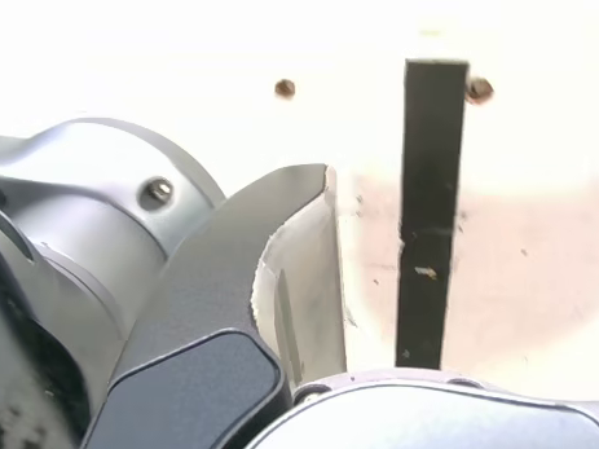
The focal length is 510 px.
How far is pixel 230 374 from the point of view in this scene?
2.72 inches

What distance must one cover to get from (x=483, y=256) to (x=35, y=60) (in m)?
0.183

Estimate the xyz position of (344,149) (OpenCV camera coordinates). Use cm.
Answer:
(1.6, -2.7, 17.9)

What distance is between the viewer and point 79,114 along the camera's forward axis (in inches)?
7.81

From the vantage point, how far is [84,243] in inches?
6.63

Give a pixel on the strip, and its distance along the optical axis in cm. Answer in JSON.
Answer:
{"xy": [434, 216], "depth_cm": 18.4}

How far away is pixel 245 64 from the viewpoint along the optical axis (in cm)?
17.2

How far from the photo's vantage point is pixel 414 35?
0.506ft

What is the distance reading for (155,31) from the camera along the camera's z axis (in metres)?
0.174

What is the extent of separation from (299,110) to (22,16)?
10.5 centimetres

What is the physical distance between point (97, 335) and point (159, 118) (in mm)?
81

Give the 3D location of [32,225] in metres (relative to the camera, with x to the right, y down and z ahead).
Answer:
(-0.088, 0.000, 0.172)

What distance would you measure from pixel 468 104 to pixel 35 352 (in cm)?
14.8

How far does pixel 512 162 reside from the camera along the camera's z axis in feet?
0.546

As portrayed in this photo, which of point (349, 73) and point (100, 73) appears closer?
point (349, 73)

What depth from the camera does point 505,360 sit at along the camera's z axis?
210 mm

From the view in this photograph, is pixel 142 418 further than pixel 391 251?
No

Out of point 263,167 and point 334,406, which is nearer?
point 334,406
